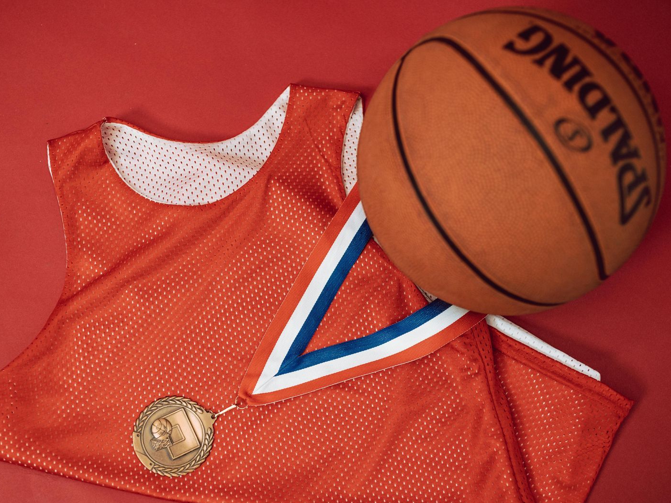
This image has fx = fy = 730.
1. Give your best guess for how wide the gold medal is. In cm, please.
My estimate is 7.2 cm.
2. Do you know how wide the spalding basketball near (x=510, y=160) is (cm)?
Best guess: 21.2 cm.
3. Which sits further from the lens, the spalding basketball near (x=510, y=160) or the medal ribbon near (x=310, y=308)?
The medal ribbon is farther.
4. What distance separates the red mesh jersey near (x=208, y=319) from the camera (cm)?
Estimated at 67.5 cm.
